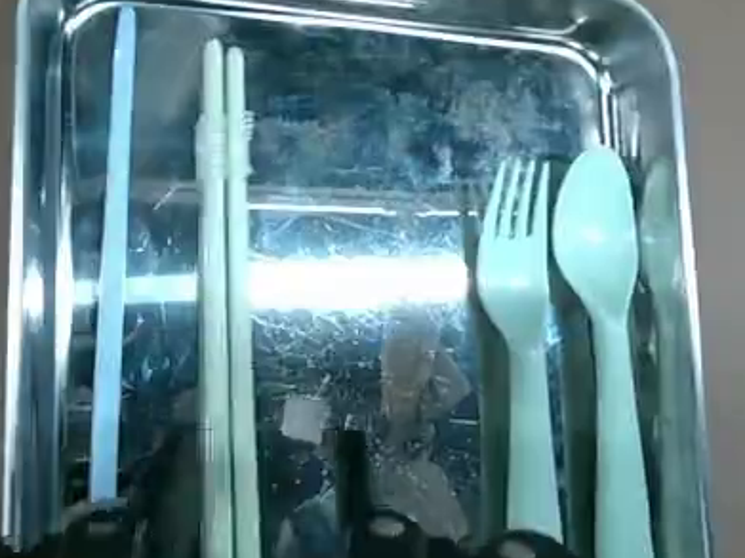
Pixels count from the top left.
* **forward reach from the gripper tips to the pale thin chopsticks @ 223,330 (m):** 0.049
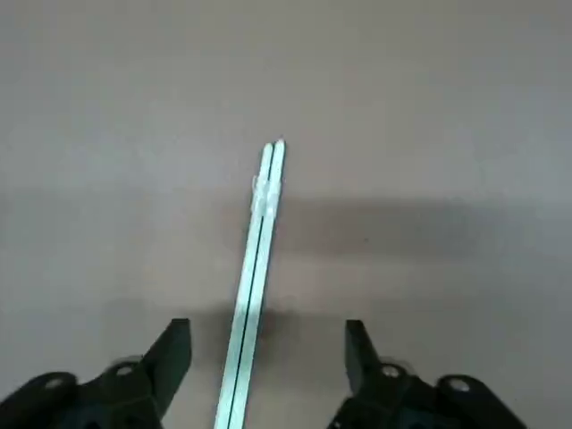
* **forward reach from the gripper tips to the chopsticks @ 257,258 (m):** 0.036
